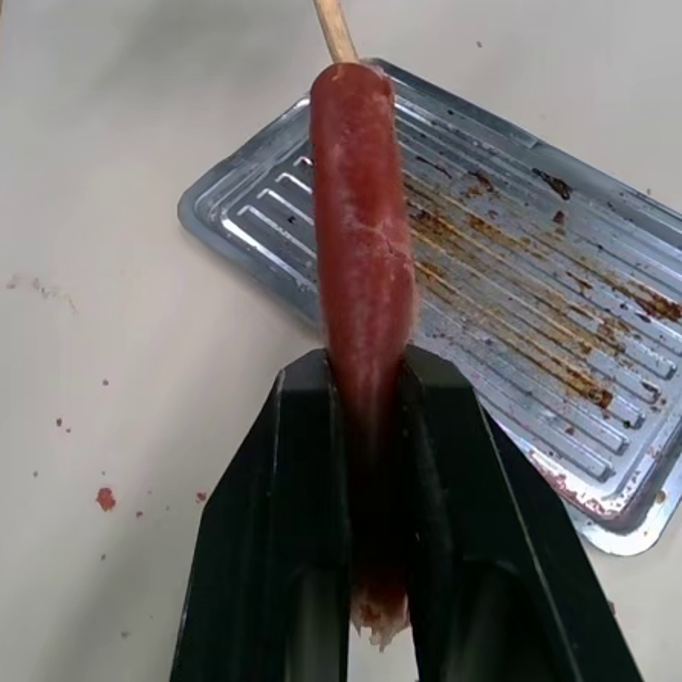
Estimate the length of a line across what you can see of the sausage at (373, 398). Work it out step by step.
Actual size ~ 9.3 cm
Opposite edges: (353, 64), (388, 641)
Size in the image = sqrt((388 - 353)**2 + (641 - 64)**2) = 578 px
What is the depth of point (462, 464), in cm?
6.5
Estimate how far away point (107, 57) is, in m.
0.320
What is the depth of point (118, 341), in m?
0.246
